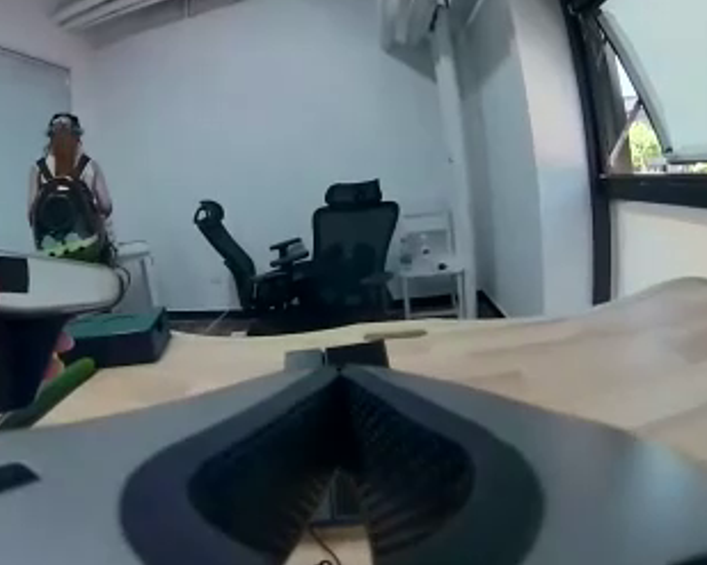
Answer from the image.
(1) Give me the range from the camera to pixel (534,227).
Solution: Roughly 1.38 metres from the viewpoint.
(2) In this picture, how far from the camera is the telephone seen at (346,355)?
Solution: Roughly 0.39 metres from the viewpoint.
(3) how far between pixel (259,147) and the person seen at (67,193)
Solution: About 1.43 metres.
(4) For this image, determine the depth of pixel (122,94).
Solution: About 2.21 metres.
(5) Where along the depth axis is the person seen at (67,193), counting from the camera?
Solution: About 1.08 metres.
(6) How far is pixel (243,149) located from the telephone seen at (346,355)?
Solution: Roughly 2.30 metres.
